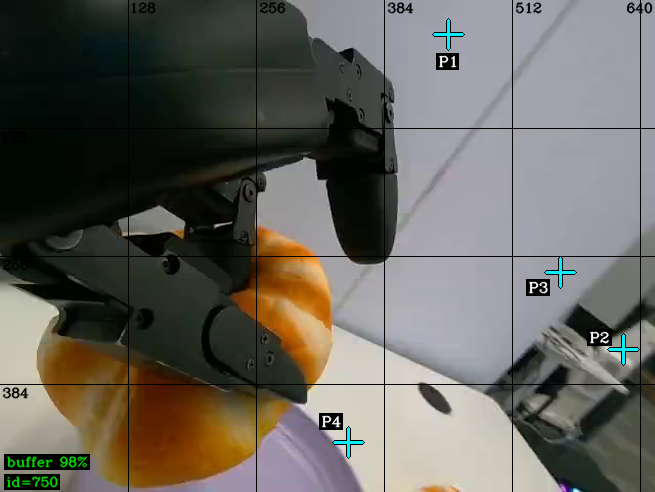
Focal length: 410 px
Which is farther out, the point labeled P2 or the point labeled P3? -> point labeled P2
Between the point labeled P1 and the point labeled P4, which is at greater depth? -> point labeled P1
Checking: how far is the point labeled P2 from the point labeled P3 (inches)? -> 105
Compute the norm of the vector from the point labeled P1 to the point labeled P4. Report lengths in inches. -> 18
